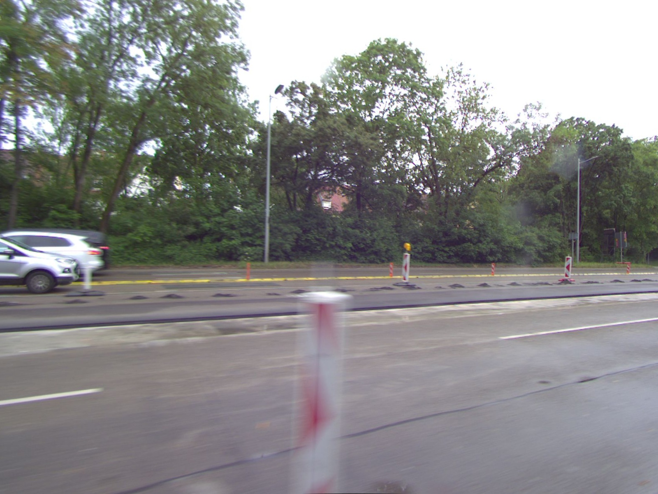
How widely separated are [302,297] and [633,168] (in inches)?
1897

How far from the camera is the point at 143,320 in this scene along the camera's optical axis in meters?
7.99

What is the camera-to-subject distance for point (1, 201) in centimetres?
2067

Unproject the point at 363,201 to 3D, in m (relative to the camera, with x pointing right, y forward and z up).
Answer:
(3.09, 36.10, 3.92)

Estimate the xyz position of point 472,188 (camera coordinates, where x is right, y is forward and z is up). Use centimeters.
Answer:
(1154, 3192, 451)

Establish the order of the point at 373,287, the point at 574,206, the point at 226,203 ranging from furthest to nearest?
the point at 574,206
the point at 226,203
the point at 373,287

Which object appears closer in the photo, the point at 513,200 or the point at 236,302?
the point at 236,302

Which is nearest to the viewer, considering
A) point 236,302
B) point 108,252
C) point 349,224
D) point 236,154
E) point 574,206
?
point 236,302

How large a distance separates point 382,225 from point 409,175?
14.8 metres

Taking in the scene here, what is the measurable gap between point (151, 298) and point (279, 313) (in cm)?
344

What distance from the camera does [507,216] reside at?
39822 mm

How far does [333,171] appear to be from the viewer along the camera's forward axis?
1082 inches

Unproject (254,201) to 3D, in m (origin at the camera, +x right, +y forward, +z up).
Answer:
(-4.52, 25.11, 2.69)

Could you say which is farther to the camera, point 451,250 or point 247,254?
point 451,250

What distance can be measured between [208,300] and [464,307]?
650 cm

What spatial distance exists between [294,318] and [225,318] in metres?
1.35

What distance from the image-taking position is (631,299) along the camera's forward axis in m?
12.3

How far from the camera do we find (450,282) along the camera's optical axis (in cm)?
1619

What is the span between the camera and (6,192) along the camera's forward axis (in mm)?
23240

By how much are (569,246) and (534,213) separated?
7875mm

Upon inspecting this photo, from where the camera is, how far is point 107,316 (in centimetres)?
800

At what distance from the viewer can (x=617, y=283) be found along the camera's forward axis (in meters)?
17.8

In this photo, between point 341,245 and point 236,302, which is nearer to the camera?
point 236,302
